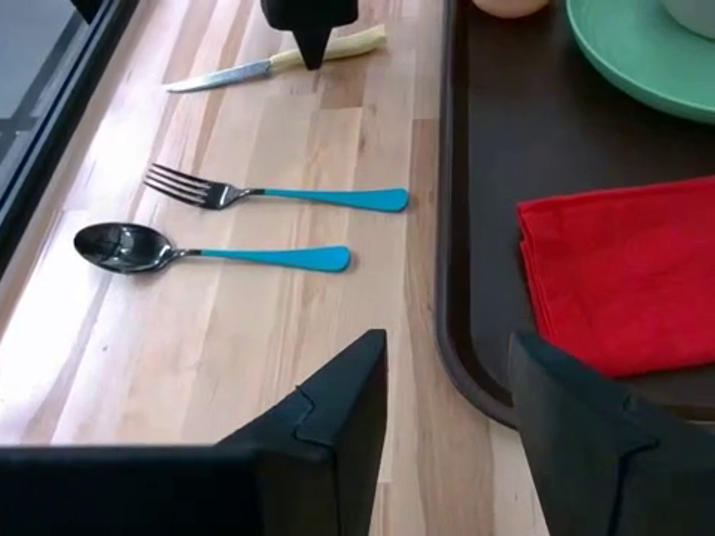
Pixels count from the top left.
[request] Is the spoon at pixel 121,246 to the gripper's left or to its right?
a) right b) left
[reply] b
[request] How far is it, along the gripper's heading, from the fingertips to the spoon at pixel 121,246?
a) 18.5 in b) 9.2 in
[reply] b
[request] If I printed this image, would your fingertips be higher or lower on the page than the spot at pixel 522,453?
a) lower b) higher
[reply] b
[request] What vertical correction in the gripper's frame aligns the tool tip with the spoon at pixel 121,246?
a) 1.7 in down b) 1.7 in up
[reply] a
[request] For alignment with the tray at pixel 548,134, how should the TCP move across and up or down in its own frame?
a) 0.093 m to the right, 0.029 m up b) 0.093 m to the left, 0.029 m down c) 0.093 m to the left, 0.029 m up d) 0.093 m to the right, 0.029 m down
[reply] a
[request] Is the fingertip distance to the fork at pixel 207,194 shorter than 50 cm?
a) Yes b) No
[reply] a
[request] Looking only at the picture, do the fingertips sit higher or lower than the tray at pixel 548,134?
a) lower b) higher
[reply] a
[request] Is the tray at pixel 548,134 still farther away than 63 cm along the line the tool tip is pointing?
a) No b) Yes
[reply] a
